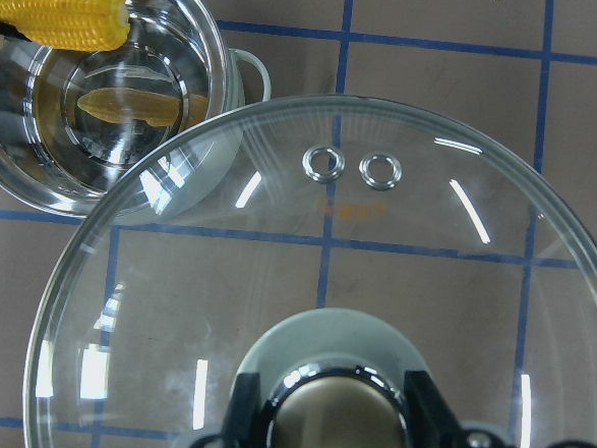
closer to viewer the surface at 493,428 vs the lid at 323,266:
surface at 493,428
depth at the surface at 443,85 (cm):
53.8
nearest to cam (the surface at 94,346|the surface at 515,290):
surface at 94,346
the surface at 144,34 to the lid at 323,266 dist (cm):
30.6
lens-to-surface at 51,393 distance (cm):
21.0
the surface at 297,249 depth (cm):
53.5
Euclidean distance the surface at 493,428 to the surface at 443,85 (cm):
36.2
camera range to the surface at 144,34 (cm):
47.6
